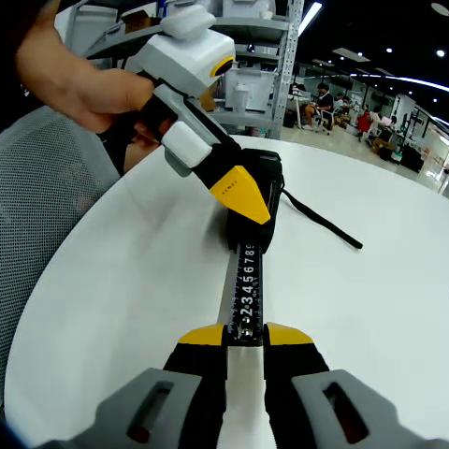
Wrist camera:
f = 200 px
Give me the width of the tape measure near x=246, y=326, please. I need it in centimeters. Number only.
2.0
